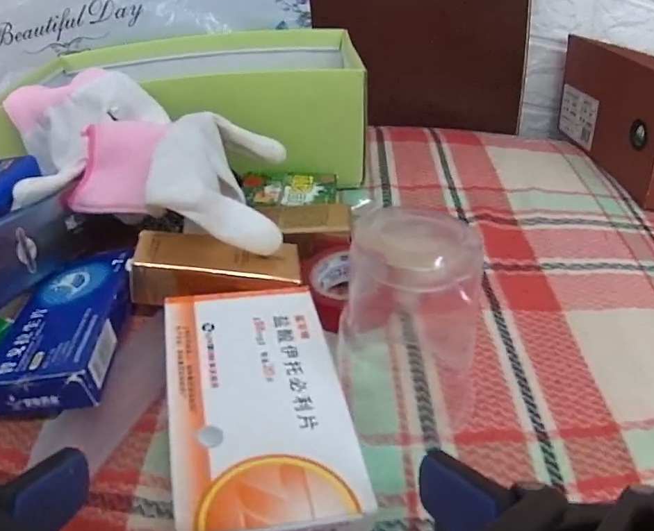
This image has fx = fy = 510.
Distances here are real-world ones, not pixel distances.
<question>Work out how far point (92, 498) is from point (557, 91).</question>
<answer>~54.5 centimetres.</answer>
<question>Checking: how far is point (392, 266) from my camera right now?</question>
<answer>~16.4 centimetres.</answer>
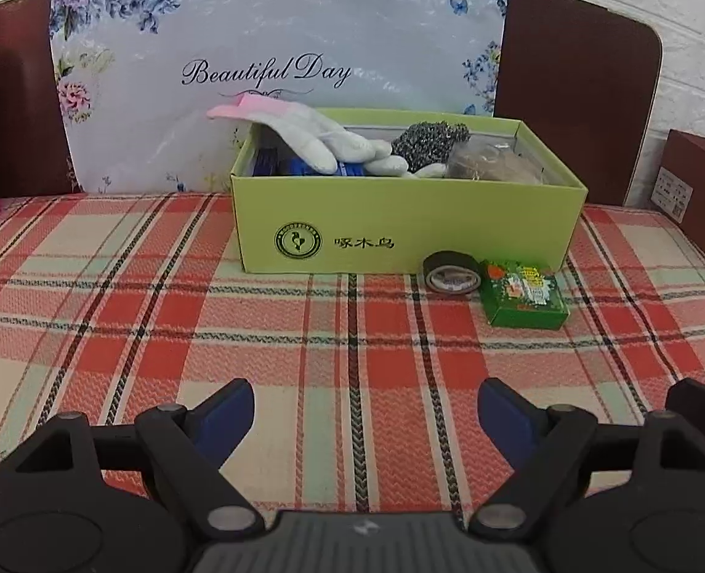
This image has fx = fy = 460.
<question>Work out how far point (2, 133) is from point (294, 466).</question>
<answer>~52.9 centimetres.</answer>
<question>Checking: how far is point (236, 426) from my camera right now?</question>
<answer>~12.2 centimetres.</answer>
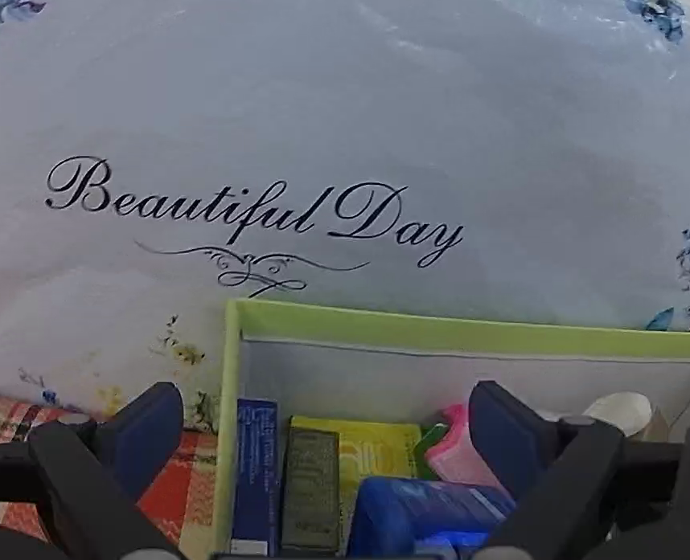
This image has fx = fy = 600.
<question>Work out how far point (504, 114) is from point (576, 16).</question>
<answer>~4.8 centimetres.</answer>
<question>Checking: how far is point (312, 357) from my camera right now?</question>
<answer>~26.1 centimetres.</answer>
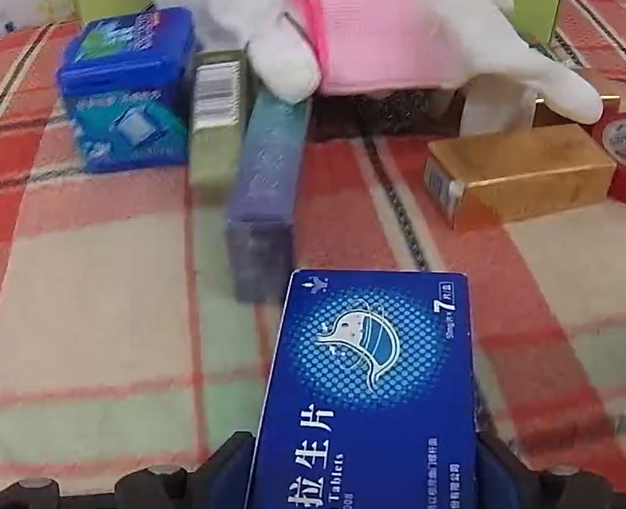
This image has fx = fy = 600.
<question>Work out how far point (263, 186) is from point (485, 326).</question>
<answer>~8.7 centimetres.</answer>
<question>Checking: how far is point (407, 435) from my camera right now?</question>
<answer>~12.4 centimetres.</answer>
